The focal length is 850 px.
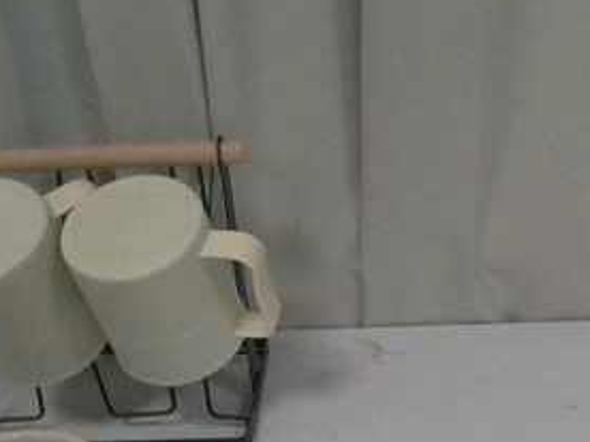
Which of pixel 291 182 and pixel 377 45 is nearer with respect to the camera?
pixel 377 45

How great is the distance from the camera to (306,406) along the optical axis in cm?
56.3

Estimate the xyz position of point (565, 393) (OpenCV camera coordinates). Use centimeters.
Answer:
(18.2, 11.6, 55.1)

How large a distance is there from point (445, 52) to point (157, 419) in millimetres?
294

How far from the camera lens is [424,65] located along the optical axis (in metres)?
0.533

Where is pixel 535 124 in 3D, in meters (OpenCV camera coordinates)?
(0.156, -0.062, 0.550)

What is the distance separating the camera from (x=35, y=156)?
523 millimetres

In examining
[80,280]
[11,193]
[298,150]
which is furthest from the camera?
[298,150]

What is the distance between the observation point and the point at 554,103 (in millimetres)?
542

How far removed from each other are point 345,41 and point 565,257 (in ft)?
0.725

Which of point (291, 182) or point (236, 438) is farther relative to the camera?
point (291, 182)

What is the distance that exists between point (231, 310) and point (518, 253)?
0.229 m

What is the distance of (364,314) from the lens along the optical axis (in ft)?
2.102

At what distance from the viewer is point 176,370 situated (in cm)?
48.9

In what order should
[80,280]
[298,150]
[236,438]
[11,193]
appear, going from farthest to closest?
[298,150] → [236,438] → [11,193] → [80,280]

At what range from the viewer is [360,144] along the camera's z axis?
1.867 feet

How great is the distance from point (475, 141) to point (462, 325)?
0.157 m

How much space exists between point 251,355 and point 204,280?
0.432ft

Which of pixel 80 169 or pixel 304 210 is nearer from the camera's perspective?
pixel 80 169

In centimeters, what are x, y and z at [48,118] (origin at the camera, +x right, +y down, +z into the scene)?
(-15.7, -6.4, 57.9)

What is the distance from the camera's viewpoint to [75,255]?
447mm

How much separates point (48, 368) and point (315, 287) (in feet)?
0.686

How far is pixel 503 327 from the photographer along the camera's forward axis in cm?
63.6
